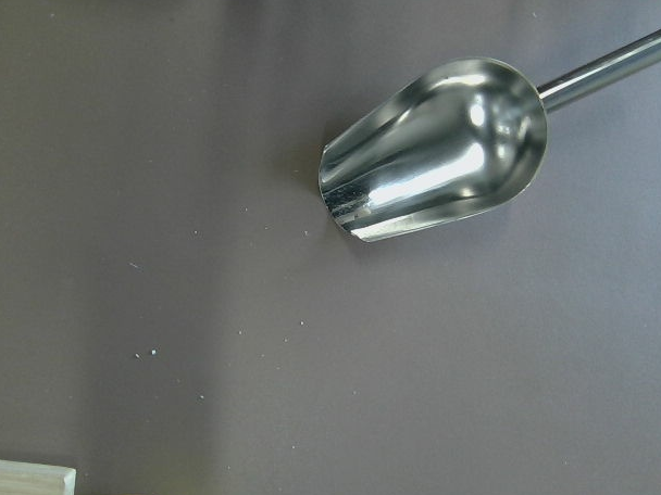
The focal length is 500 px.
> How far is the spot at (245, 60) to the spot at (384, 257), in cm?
approx. 16.7 centimeters
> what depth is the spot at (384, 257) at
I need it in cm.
approx. 35.5 centimeters
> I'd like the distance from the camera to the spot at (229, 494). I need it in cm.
approx. 34.8 centimeters
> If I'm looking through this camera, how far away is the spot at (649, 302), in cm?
approx. 37.2 centimeters
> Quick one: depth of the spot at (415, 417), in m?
approx. 0.359 meters
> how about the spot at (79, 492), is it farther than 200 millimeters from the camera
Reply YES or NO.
YES
